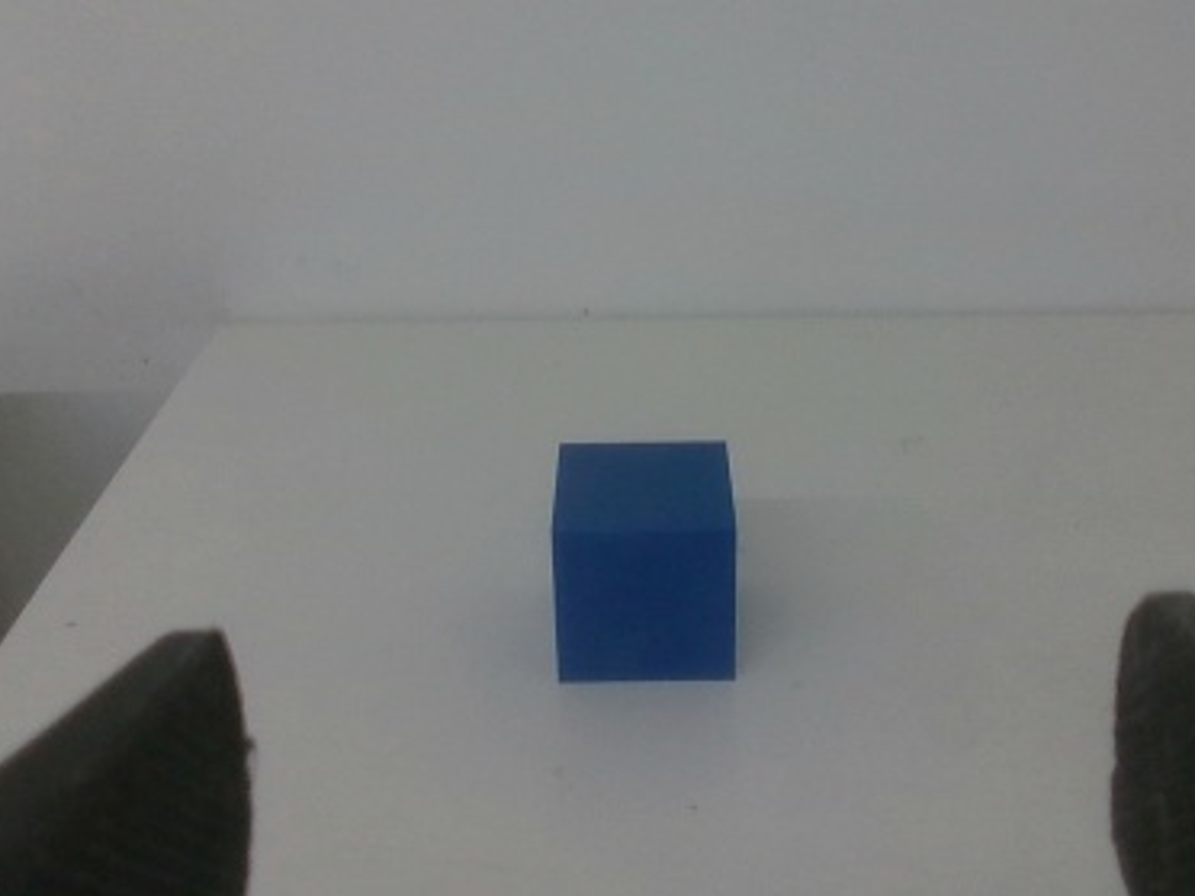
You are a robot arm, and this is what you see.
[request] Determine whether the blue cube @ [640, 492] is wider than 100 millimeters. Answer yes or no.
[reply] no
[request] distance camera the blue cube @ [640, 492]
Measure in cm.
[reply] Its depth is about 41.7 centimeters.
